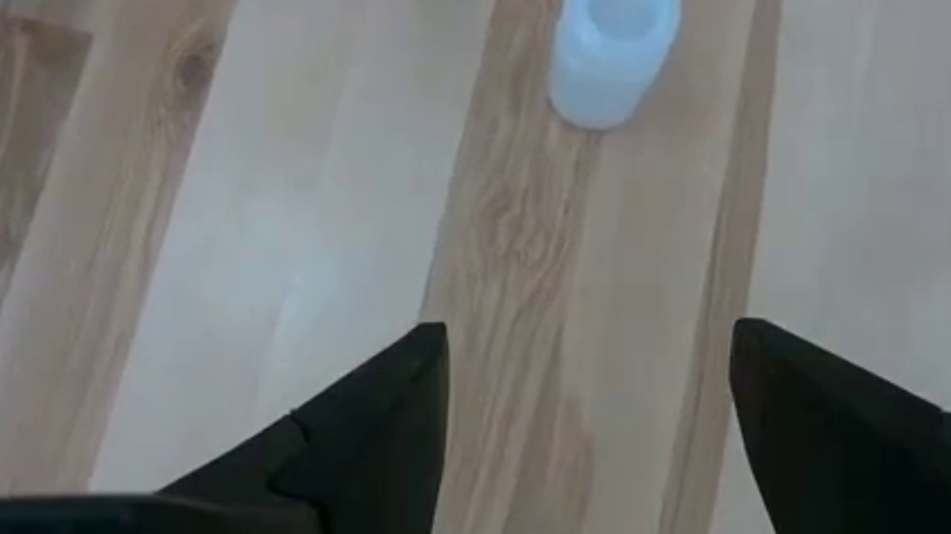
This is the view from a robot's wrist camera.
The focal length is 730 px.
how far is the white bottle at pixel 611,37 in front of gripper along the direction its pointing
Give it in millimetres.
Answer: 103 millimetres.
In order to align with the white bottle at pixel 611,37, should the arm translate left or right?
Answer: Right.
up or down, tool frame, gripper line to the white bottle at pixel 611,37, how far
Give it in millimetres.
Answer: 37 millimetres up.
